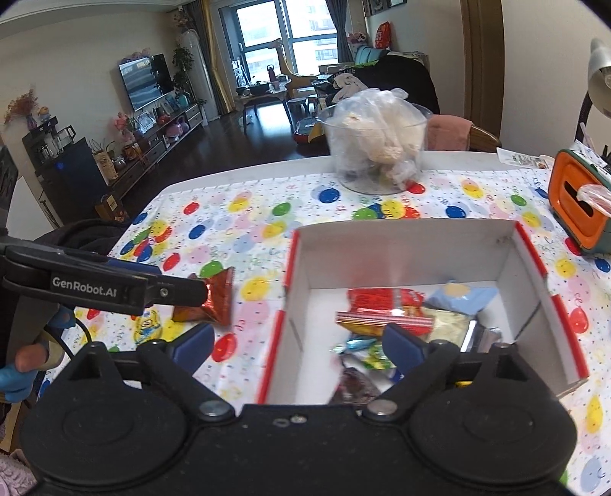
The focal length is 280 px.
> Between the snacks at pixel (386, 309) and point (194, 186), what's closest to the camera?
snacks at pixel (386, 309)
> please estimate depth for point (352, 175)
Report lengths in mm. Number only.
566
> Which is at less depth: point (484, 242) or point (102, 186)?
point (484, 242)
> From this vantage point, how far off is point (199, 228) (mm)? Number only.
568
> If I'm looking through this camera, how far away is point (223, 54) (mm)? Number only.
3810
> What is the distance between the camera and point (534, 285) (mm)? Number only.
232
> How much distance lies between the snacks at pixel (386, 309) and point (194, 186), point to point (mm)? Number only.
640
